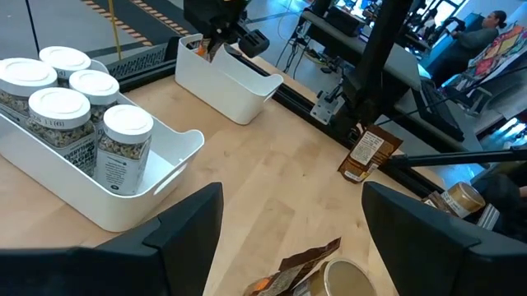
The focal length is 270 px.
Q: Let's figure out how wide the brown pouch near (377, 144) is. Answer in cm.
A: about 6.2 cm
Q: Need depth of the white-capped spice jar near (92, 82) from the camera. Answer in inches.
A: about 10.6 in
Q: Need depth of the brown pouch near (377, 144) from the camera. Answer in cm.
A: about 49.7 cm
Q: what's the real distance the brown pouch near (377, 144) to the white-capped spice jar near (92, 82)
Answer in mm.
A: about 451 mm
